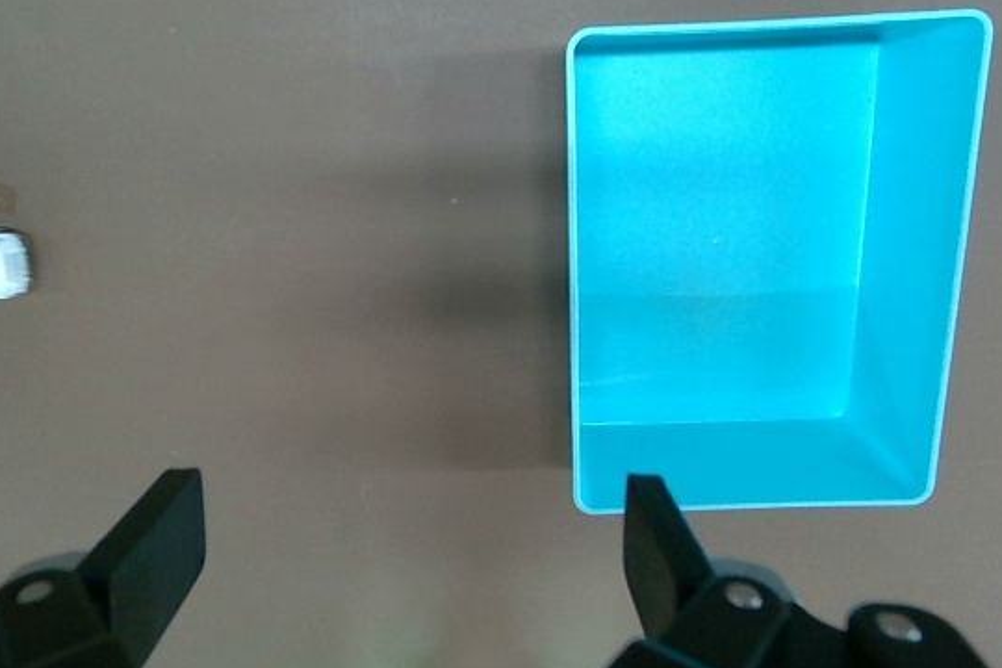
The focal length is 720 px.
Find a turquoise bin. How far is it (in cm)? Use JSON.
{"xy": [770, 173], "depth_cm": 52.7}
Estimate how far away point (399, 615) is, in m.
0.631
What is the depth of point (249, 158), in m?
0.536
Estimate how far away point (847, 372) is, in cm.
56.2
